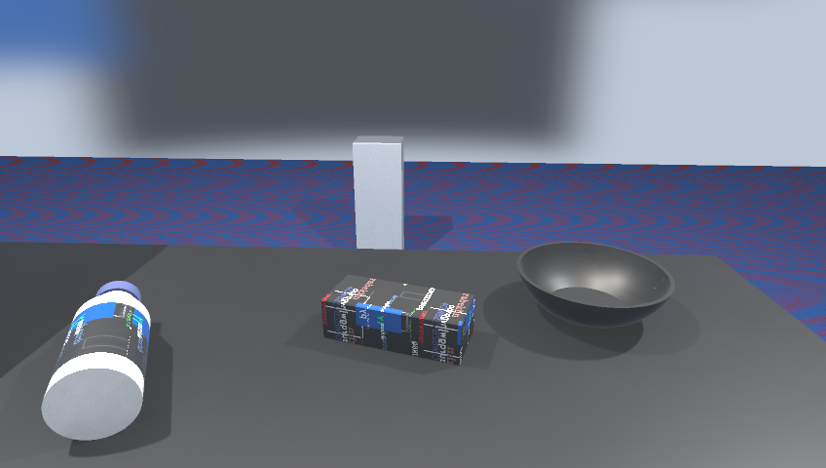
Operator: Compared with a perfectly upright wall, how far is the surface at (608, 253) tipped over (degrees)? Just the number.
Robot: 21
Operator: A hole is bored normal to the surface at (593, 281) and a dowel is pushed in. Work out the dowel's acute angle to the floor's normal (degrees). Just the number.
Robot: 37
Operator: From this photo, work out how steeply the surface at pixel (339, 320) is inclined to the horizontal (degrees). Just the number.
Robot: 90
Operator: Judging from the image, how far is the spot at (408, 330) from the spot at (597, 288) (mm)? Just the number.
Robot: 189
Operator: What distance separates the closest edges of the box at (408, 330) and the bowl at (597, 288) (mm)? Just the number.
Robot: 44
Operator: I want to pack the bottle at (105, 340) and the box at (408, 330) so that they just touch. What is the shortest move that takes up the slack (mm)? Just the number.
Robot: 114
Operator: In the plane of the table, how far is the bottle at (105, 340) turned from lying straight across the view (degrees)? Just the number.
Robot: 66
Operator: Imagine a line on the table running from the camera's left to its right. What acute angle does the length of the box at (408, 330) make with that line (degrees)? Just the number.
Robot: 19
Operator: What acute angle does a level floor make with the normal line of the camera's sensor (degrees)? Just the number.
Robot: 22
